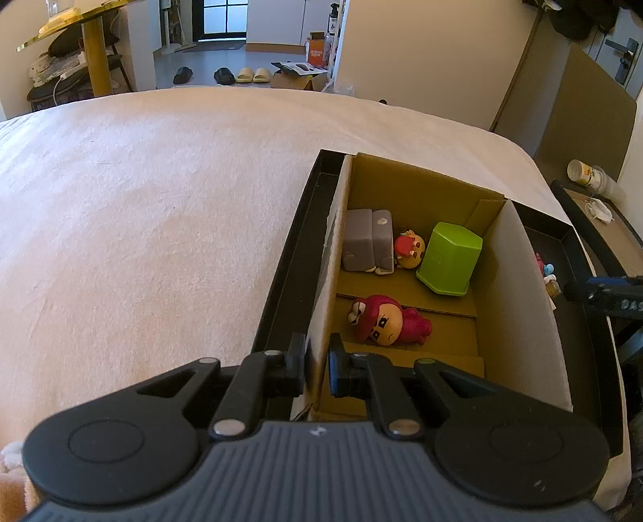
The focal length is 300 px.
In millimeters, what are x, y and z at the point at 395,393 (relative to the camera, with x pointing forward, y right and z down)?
(72, 20, 32)

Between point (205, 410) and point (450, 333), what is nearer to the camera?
point (205, 410)

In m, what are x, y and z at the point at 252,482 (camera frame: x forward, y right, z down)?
(0.043, -0.012, 0.038)

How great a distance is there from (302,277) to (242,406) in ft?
0.668

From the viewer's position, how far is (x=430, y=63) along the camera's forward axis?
3.795 ft

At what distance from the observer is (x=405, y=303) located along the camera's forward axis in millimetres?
254

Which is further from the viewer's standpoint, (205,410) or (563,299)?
(563,299)

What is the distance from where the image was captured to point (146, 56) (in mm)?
1203

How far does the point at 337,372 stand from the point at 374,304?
0.407ft

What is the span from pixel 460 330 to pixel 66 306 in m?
0.373

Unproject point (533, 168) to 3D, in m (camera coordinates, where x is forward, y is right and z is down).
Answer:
(0.478, 0.449, -0.211)

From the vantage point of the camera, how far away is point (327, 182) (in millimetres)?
361

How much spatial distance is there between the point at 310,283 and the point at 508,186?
0.399m

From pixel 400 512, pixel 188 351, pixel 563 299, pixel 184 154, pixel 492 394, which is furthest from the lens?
pixel 184 154

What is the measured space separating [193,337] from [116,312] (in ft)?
0.267

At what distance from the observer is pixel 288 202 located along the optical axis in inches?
13.00

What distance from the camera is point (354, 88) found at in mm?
1330

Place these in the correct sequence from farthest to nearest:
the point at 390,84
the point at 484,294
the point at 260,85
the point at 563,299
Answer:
the point at 260,85 > the point at 390,84 > the point at 563,299 > the point at 484,294

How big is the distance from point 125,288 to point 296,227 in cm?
17.6

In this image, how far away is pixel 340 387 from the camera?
0.312ft

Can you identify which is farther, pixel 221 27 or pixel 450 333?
pixel 221 27

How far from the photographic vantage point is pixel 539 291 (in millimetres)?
165

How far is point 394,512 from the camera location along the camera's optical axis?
1.42 inches
